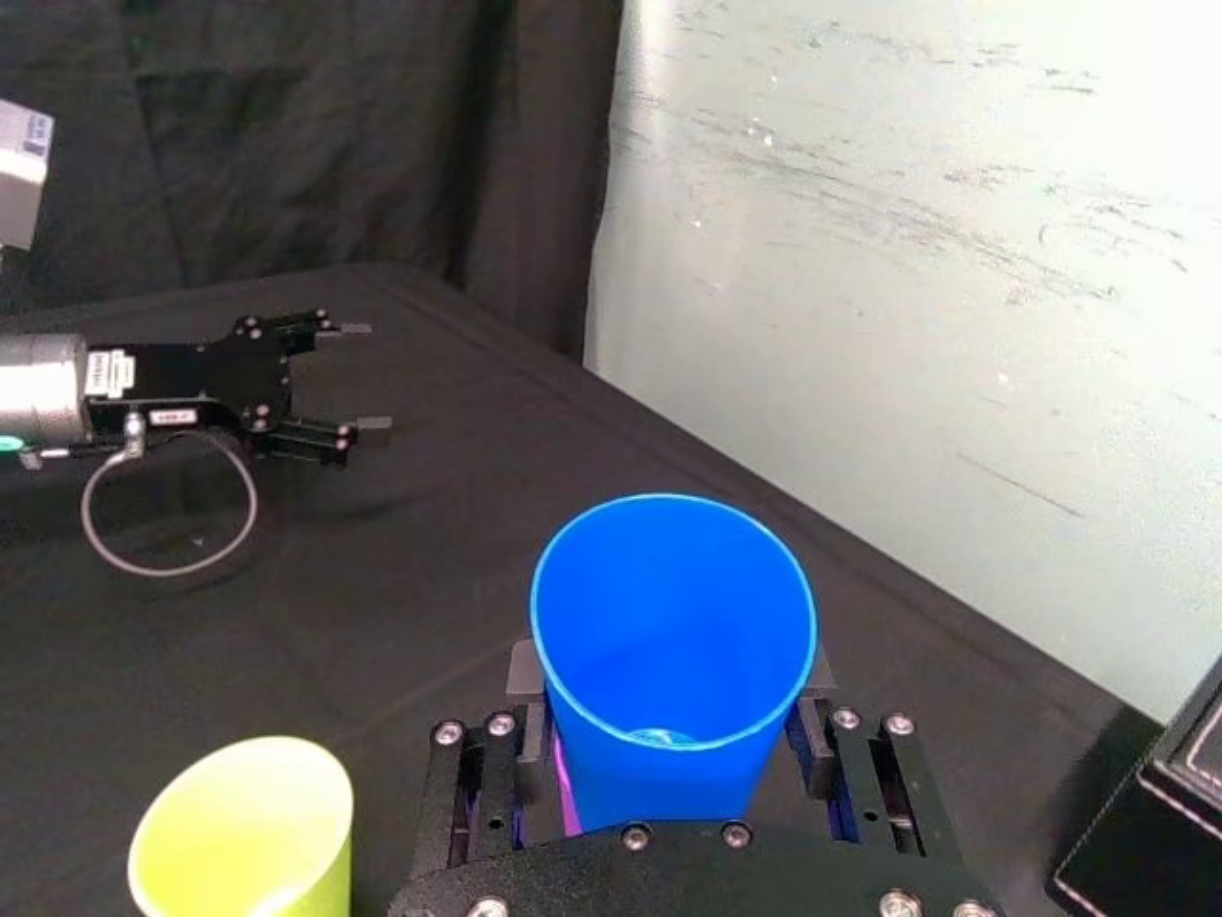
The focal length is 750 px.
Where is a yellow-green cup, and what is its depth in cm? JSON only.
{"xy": [245, 849], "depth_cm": 26.8}
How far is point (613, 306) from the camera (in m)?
1.078
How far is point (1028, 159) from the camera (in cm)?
60.6
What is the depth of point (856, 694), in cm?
41.0
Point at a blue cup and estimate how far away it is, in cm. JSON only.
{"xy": [669, 652], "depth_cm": 20.0}
